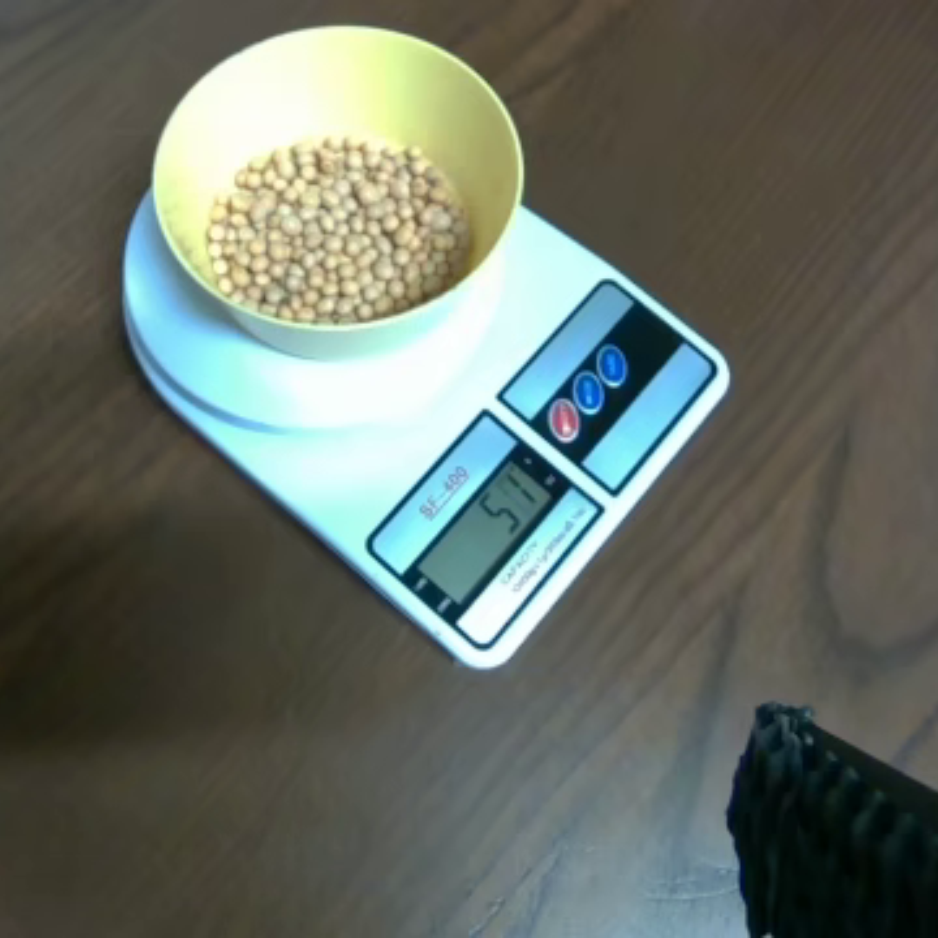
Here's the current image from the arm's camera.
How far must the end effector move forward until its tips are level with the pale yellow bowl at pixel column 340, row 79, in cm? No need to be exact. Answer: 26 cm.
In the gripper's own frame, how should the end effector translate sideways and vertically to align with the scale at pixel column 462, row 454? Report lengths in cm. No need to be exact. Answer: Right: 4 cm / down: 6 cm.
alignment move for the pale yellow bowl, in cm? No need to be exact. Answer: Left: 0 cm / up: 6 cm.
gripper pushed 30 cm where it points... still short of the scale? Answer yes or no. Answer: No.
